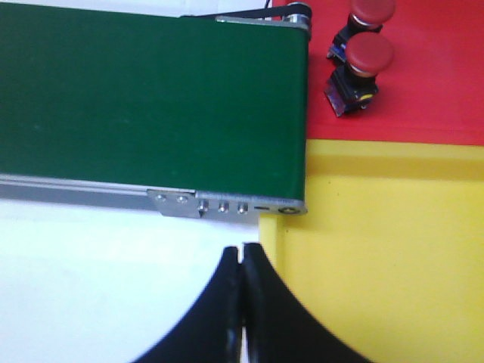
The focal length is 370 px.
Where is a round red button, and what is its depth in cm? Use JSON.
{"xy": [368, 51], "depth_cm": 29.2}
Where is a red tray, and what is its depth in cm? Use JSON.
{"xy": [429, 101], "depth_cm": 36.7}
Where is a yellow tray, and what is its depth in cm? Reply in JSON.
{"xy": [382, 260], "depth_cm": 31.3}
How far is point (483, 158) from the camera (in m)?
0.314
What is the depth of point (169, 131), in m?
0.273
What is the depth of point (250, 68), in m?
0.293
